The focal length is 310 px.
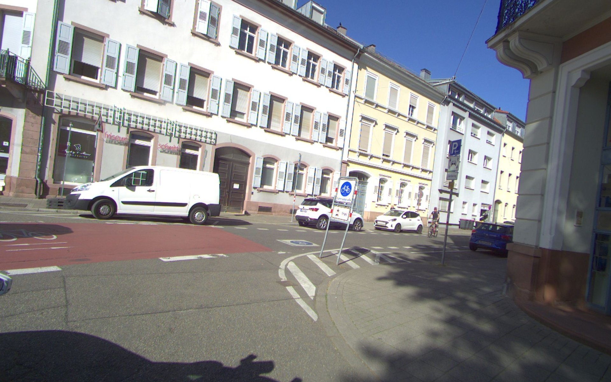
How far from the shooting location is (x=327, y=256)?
877cm

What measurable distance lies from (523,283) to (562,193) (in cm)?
150

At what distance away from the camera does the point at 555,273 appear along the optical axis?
15.7ft

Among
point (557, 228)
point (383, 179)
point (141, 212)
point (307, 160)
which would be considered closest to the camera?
point (557, 228)

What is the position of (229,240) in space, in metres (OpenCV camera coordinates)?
(-2.21, 1.14, 9.02)

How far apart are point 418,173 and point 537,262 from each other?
24.9m

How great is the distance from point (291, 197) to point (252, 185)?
2.92 metres

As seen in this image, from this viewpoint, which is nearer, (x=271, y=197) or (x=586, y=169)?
(x=586, y=169)

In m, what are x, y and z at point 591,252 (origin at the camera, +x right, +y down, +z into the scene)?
(4.42, 0.79, 4.88)

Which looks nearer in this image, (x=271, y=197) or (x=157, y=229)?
(x=157, y=229)

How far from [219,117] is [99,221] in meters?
9.20

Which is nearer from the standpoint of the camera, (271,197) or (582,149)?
(582,149)

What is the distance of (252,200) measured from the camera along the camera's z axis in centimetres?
1880

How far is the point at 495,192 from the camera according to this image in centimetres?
3862

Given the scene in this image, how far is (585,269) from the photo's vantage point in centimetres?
486

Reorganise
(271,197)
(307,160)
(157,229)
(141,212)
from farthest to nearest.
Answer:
(307,160)
(271,197)
(141,212)
(157,229)

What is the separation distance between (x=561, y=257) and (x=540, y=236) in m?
0.38

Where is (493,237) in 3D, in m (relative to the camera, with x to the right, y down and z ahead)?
(8.18, 1.61, 13.79)

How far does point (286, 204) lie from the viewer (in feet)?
66.5

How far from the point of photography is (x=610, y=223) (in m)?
4.74

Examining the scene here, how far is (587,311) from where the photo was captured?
4.80 metres

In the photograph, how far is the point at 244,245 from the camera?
27.8 feet

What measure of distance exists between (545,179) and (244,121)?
51.6 feet
